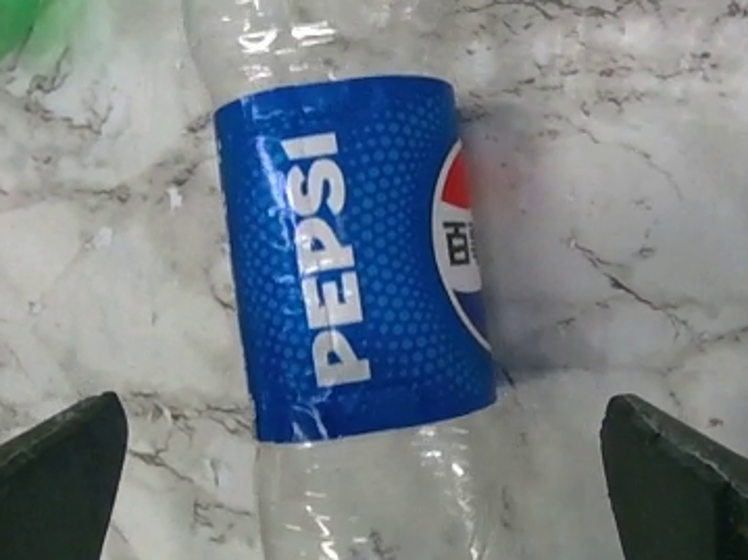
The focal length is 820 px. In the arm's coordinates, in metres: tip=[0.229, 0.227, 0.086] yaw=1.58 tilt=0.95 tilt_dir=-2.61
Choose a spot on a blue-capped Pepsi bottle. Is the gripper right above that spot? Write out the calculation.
Blue-capped Pepsi bottle: pixel (388, 459)
Where the gripper would land: (458, 384)
Offset right in the picture ≈ -0.012 m
Offset up in the picture ≈ -0.017 m
Picture right, in the arm's axes = (cos(yaw), sin(yaw)) = (cos(1.58), sin(1.58)) = (-0.009, 1.000)
Picture up, in the arm's axes = (-sin(yaw), cos(yaw)) = (-1.000, -0.009)
Move = offset right × picture right + offset up × picture up = -0.012 × (-0.009, 1.000) + (-0.017) × (-1.000, -0.009) = (0.017, -0.012) m
Goal = tip + move = (0.229, 0.227) + (0.017, -0.012) = (0.246, 0.215) m
Length of the move = √(0.017² + (-0.012)²) = 0.021 m
Lined up (within 0.02 m)? 0.021 ≥ 0.02, so no
